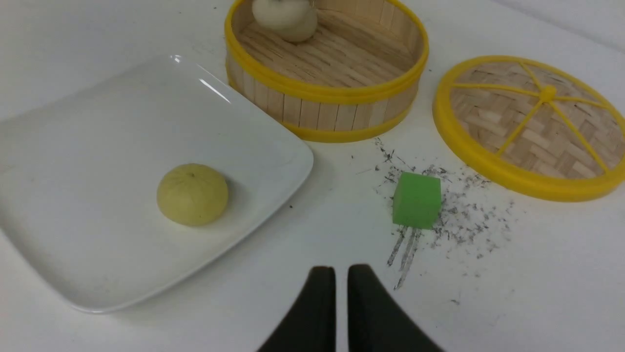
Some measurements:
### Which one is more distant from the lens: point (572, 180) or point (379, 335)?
point (572, 180)

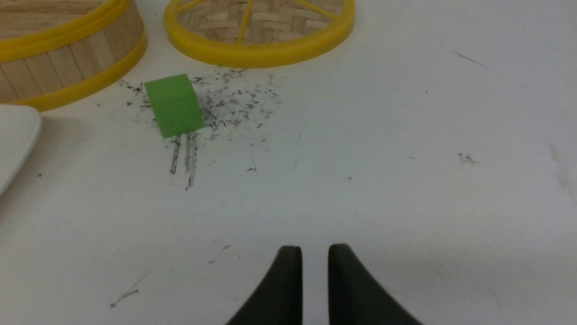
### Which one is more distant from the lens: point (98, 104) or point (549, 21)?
point (549, 21)

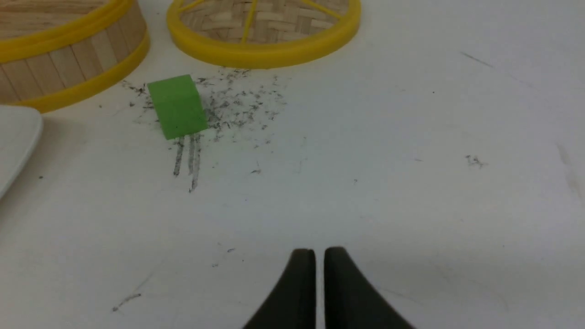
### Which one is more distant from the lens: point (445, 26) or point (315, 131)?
point (445, 26)

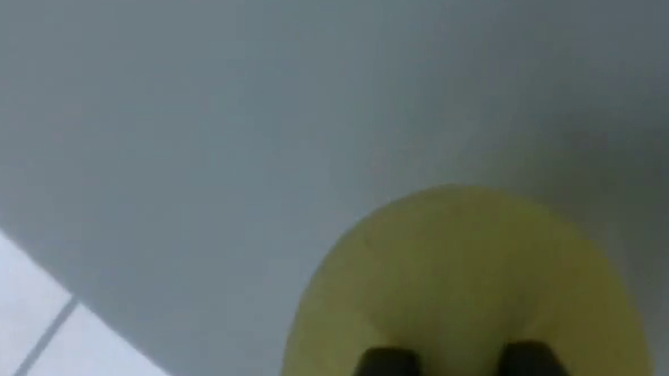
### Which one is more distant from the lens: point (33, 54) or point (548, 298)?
point (33, 54)

